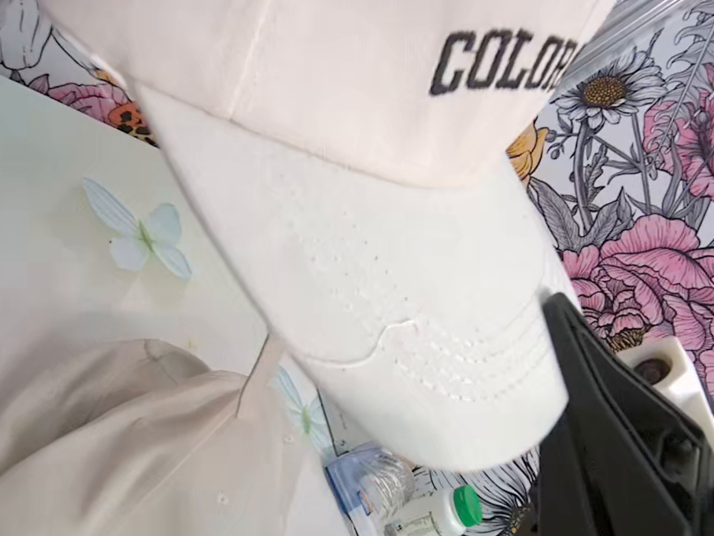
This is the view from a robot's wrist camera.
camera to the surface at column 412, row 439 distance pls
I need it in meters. 0.141
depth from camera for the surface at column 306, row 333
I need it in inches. 5.3
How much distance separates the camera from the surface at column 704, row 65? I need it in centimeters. 65.0
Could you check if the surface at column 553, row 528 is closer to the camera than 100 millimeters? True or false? False
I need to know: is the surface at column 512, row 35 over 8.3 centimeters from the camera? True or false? True
